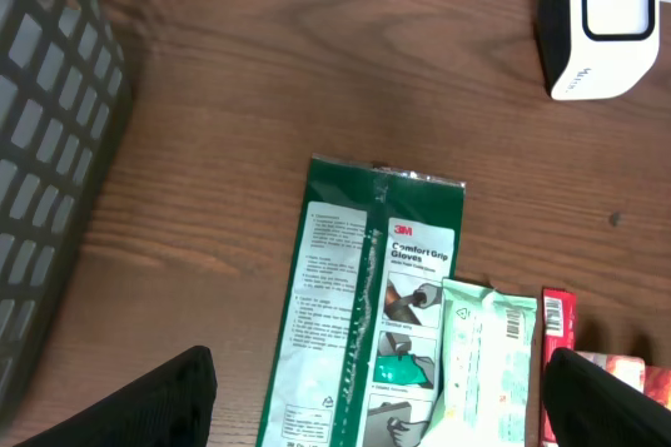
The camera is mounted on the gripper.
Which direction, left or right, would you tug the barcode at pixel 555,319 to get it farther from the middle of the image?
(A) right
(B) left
(A)
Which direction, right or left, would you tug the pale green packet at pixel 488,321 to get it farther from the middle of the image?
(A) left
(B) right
(B)
